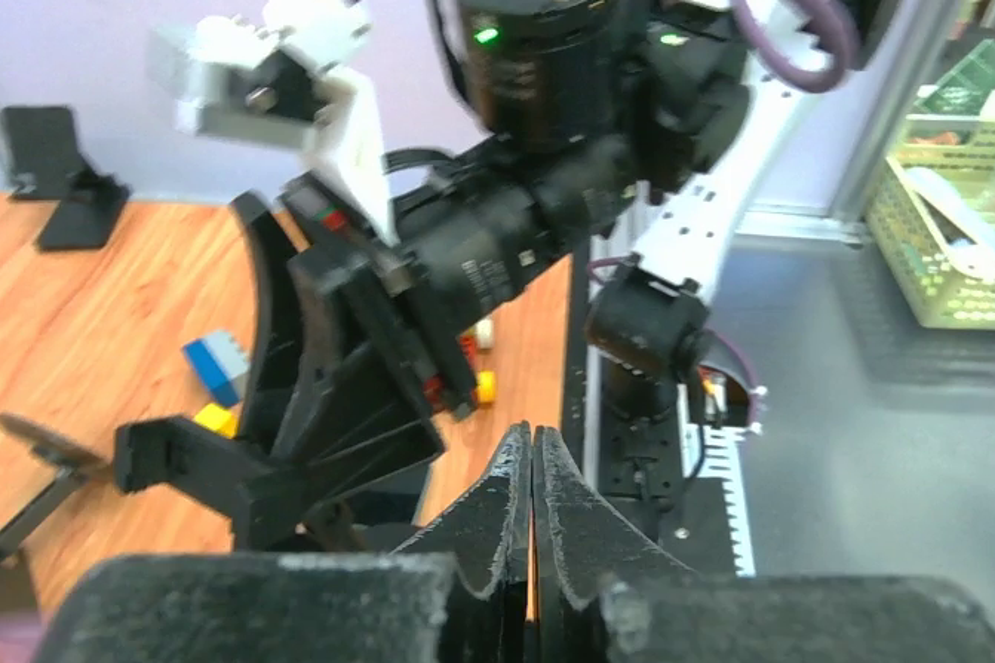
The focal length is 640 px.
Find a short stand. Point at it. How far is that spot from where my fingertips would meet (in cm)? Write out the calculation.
Where the fingertips would meet: at (533, 437), depth ≈ 14.9 cm
Short stand: at (54, 174), depth ≈ 66.2 cm
Ahead = object depth - fingertip depth = 66.2 - 14.9 = 51.3 cm
Right of the fingertips ≈ -50.6 cm
Down from the fingertips ≈ -21.4 cm
Distance = √(ahead² + right² + down²) = √(51.3² + (-50.6)² + (-21.4)²) = 75.2 cm
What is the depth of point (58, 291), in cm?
65.1
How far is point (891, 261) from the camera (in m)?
0.696
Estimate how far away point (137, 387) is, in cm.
57.4
